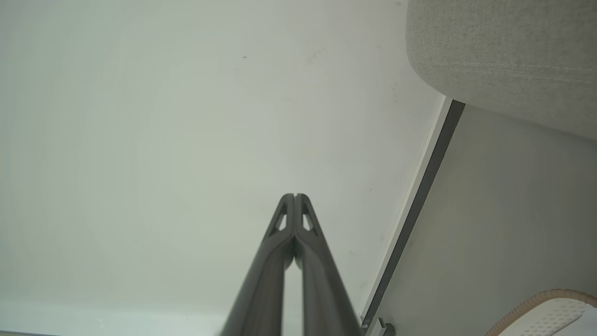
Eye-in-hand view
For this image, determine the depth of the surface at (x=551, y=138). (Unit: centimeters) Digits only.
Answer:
40.4
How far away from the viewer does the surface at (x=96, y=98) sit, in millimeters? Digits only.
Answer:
563
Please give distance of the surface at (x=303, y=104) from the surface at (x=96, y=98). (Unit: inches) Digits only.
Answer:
20.8
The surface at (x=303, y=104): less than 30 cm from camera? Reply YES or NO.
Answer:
NO
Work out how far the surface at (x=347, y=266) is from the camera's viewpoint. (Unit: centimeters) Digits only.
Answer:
90.5
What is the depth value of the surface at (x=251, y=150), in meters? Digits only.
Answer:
0.649
